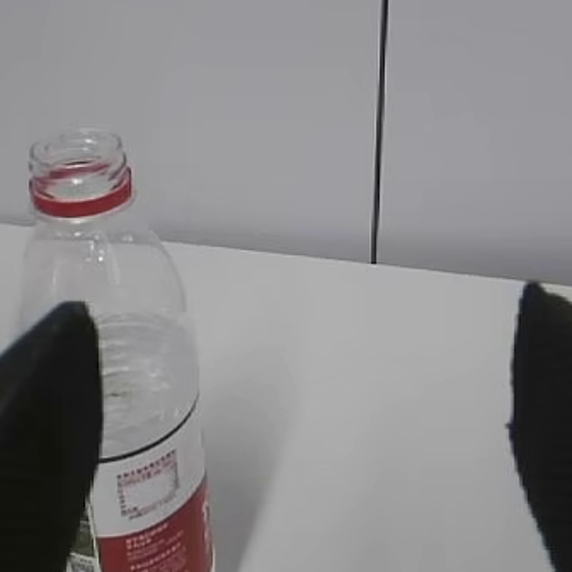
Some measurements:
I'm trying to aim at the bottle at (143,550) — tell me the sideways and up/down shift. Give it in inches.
2.3 in to the left and 7.0 in down.
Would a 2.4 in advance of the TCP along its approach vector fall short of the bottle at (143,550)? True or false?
True.
